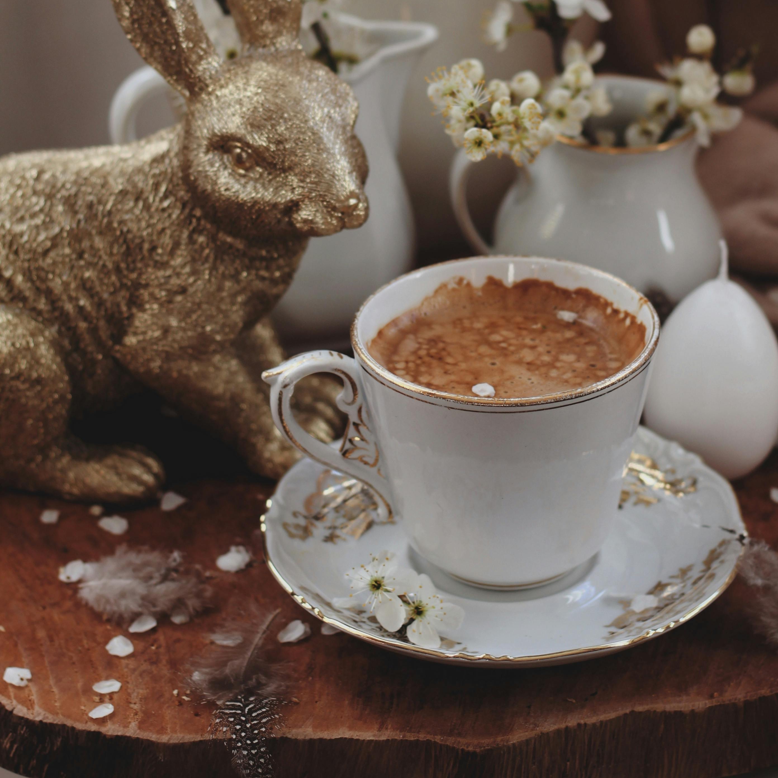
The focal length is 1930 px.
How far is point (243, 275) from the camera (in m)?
0.612
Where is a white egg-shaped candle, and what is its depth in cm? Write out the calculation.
Position in the image: (717, 378)
Edge pixels: (723, 242), (726, 477)
Size in the image = sqrt((726 - 723)^2 + (477 - 242)^2) = 235 px
Real size ≈ 7.7 cm
Distance from the camera = focal length * real size / size in the image = 1930 * 7.7 / 235 = 63.2 cm
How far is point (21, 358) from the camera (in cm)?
60.1
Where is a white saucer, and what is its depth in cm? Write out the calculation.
Position in the image: (523, 623)
Edge pixels: (271, 567), (736, 562)
Size in the image = sqrt((736 - 271)^2 + (567 - 562)^2) = 465 px
Real size ≈ 14.2 cm
Distance from the camera = focal length * real size / size in the image = 1930 * 14.2 / 465 = 58.9 cm
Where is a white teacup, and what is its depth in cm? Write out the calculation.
Position in the image: (481, 448)
Edge pixels: (267, 372), (620, 483)
Size in the image = sqrt((620 - 267)^2 + (483 - 372)^2) = 370 px
Real size ≈ 10.9 cm
Distance from the camera = focal length * real size / size in the image = 1930 * 10.9 / 370 = 56.9 cm
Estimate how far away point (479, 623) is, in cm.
56.9
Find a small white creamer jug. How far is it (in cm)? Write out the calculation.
Position in the image: (387, 191)
Edge pixels: (341, 18), (341, 336)
Size in the image = 336 - 18 = 318 px
Real size ≈ 11.2 cm
Distance from the camera = focal length * real size / size in the image = 1930 * 11.2 / 318 = 68.0 cm
